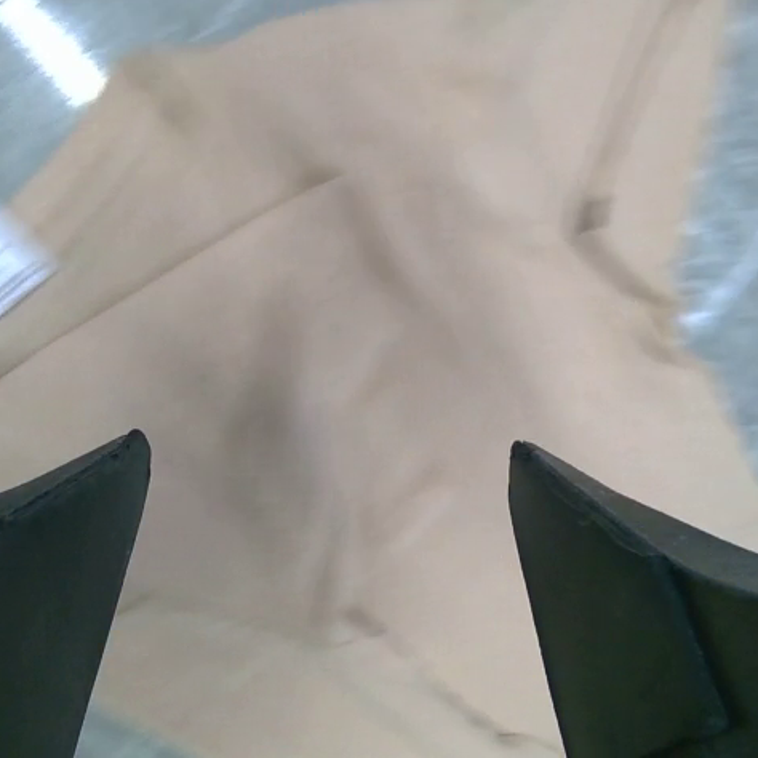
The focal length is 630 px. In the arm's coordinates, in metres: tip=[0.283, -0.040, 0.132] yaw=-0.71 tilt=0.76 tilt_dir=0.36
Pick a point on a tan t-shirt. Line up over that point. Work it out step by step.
Tan t-shirt: at (323, 282)
Spot straight below the gripper: (214, 356)
Offset right in the image ~ 0.048 m
Offset up in the image ~ 0.030 m
Image right, in the arm's axes = (cos(yaw), sin(yaw)) = (cos(-0.71), sin(-0.71)) = (0.758, -0.652)
Image up, in the arm's axes = (-sin(yaw), cos(yaw)) = (0.652, 0.758)
Move = offset right * image right + offset up * image up = 0.048 * (0.758, -0.652) + 0.030 * (0.652, 0.758) = (0.056, -0.009) m
Goal = tip + move = (0.283, -0.040) + (0.056, -0.009) = (0.339, -0.049) m
Distance to move = sqrt(0.056**2 + (-0.009)**2) = 0.057 m
Already lined up (within 0.02 m)? 0.057 >= 0.02, so no
